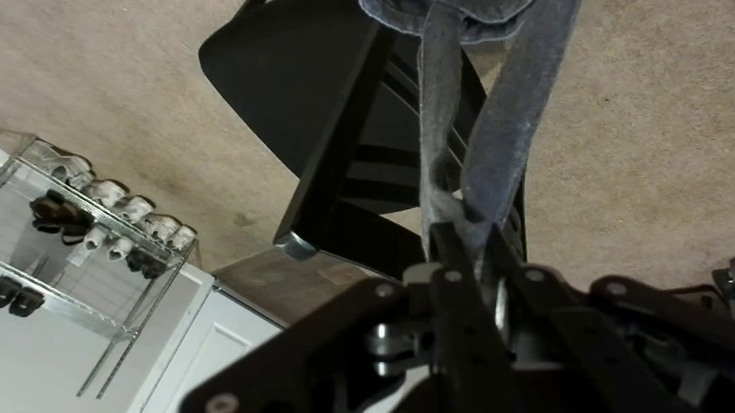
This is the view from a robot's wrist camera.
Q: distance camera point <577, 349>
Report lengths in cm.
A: ~9.1 cm
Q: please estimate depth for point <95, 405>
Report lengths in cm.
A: ~254.6 cm
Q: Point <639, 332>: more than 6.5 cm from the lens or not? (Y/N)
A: Y
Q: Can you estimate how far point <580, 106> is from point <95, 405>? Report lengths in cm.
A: ~265.1 cm
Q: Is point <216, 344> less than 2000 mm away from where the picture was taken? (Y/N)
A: N
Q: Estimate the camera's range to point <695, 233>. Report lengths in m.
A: ~1.432 m
